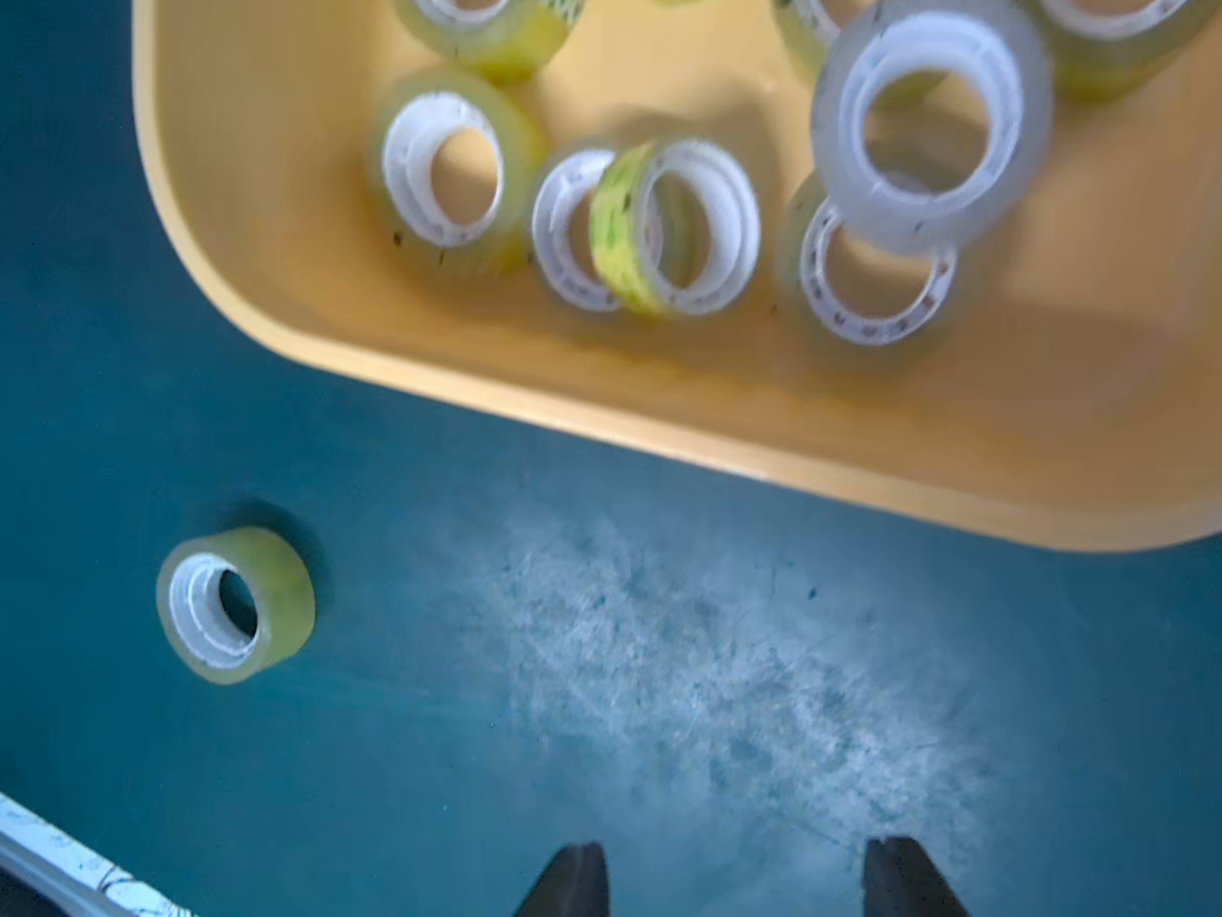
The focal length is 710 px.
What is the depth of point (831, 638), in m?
0.20
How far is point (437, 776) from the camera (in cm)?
23.6
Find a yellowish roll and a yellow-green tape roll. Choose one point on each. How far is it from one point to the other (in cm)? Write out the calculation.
Yellowish roll: pixel (443, 103), depth ≈ 18.6 cm
Yellow-green tape roll: pixel (1109, 50), depth ≈ 14.6 cm
Difference across the image ≈ 15.4 cm
Depth difference = 18.6 - 14.6 = 4.0 cm
Distance = √(difference across the image² + depth difference²) = √(15.4² + 4.0²) = 15.9 cm
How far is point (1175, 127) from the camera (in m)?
0.16
